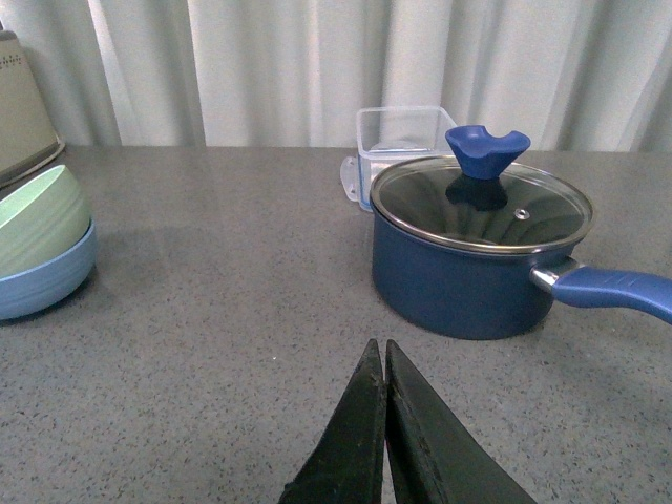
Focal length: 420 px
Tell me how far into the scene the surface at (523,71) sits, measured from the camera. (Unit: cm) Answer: 63
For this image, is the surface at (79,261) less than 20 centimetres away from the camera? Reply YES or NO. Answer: NO.
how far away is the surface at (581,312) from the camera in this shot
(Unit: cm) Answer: 35
